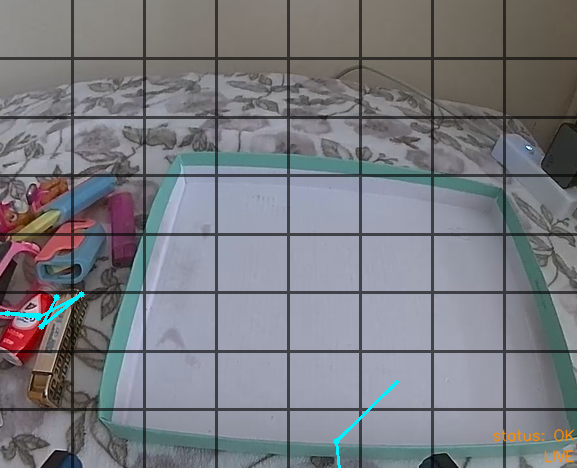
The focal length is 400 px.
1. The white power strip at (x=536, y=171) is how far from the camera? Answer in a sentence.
Its depth is about 39.2 cm.
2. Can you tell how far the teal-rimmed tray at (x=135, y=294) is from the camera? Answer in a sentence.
It's roughly 23.9 cm from the lens.
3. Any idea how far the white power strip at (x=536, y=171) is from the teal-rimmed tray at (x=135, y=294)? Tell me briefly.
Roughly 42.3 cm in a straight line.
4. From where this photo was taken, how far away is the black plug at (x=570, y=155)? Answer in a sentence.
I'd estimate 34.9 cm.
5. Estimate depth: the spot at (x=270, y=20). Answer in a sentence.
It's roughly 51.8 cm from the lens.
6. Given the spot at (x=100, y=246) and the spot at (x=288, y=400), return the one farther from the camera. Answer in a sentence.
I think the spot at (x=100, y=246).
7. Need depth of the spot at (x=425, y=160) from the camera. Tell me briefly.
41.1 cm or so.
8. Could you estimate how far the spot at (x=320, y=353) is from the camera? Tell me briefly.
Close to 24.0 cm.
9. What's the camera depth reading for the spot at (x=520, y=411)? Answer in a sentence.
The camera is 21.9 cm from the spot at (x=520, y=411).
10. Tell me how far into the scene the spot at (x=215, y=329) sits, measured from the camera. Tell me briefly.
About 24.7 cm.
